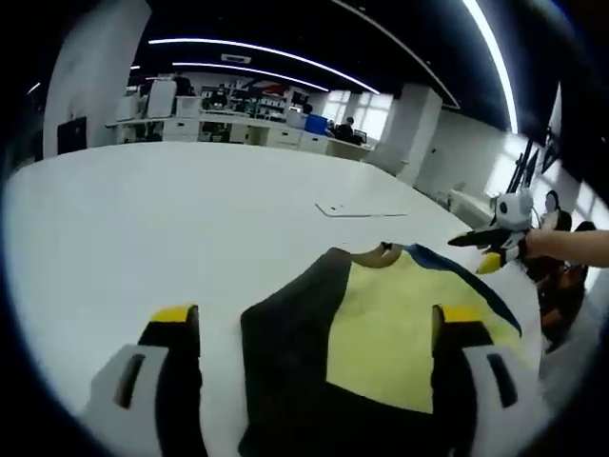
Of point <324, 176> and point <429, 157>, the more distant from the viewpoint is point <429, 157>.
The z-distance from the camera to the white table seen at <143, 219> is 9.0 inches.
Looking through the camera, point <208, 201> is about 12.9 inches away.
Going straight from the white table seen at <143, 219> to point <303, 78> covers 271.6 inches.
